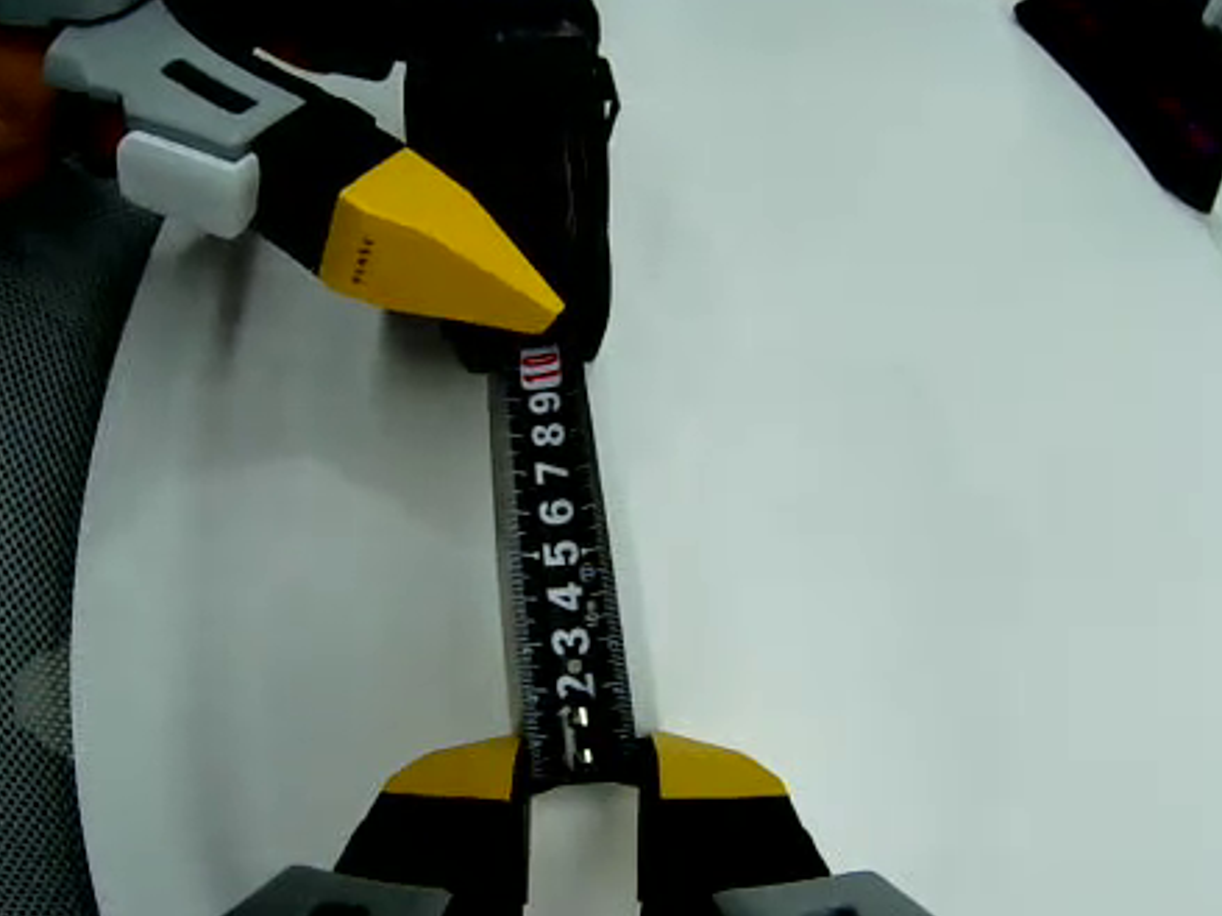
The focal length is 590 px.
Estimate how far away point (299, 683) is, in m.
0.133
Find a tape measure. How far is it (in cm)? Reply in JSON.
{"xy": [574, 708], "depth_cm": 10.9}
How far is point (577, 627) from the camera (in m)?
0.115
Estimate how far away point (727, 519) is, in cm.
14.7
